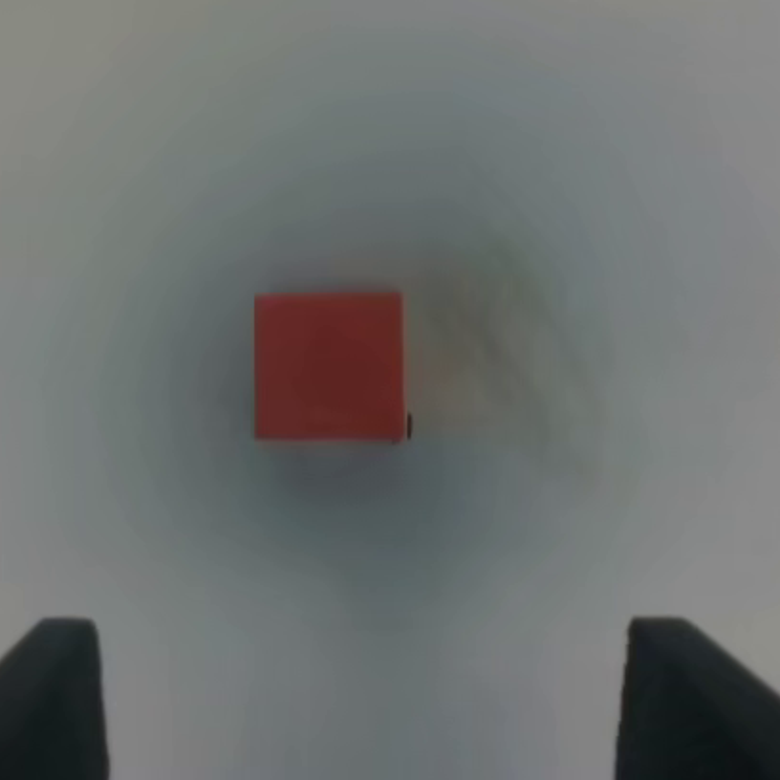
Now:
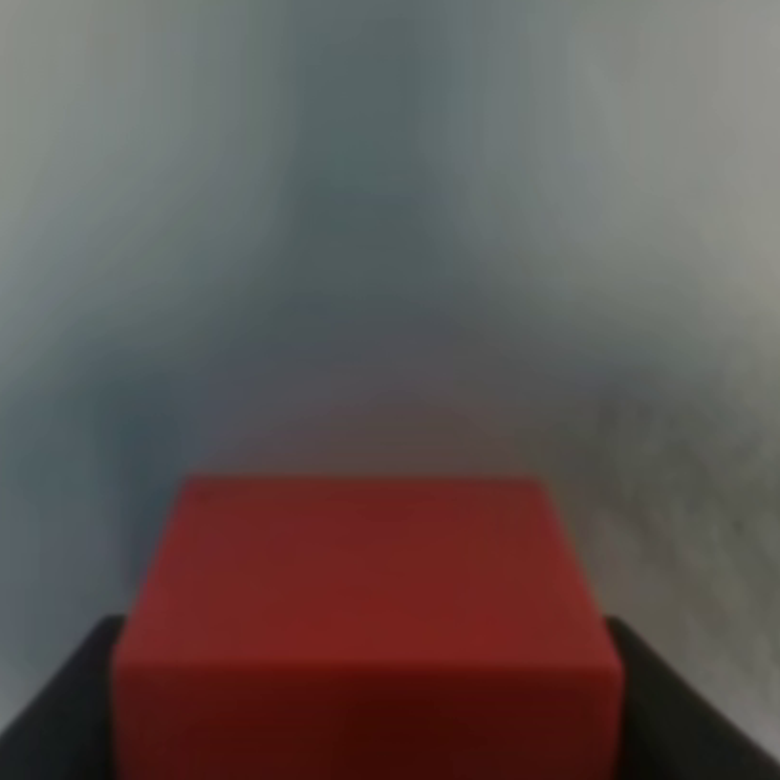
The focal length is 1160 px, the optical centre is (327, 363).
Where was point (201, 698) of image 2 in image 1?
[298, 318]
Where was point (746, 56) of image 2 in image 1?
[475, 164]
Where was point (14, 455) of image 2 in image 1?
[220, 317]
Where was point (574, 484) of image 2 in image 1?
[431, 321]
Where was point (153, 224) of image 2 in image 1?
[274, 228]
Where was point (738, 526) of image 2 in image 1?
[495, 336]
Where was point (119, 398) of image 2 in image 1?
[260, 293]
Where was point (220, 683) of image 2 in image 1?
[303, 313]
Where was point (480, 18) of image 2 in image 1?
[385, 155]
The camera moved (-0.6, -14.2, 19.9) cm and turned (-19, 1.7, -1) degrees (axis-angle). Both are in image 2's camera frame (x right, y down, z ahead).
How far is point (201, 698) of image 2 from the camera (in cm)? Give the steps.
In image 1: (298, 318)
Lens distortion: small
Corrected for the turn = (298, 318) rotated by (19, -1.7, 1) degrees = (264, -89)
Parallax in y = -89 − 698 = -787 px
Pixels from centre = -89 − 363 = -452 px
Depth = (focal length × move down − pixels from centre × move ahead) / parallax = (1160 × (-14.2) − (-452) × 19.9) / (-787) = (-16472 − (-8994.8)) / (-787) = -7477.2 / (-787) = 9.5 cm
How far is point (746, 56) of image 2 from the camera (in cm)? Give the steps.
In image 1: (475, 164)
Lens distortion: small
Corrected for the turn = (475, 164) rotated by (19, -1.7, 1) degrees = (463, -269)
Parallax in y = -269 − 56 = -325 px
Pixels from centre = -269 − 363 = -632 px
Depth = (focal length × move down − pixels from centre × move ahead) / parallax = (1160 × (-14.2) − (-632) × 19.9) / (-325) = (-16472 − (-12576.8)) / (-325) = -3895.2 / (-325) = 12.0 cm
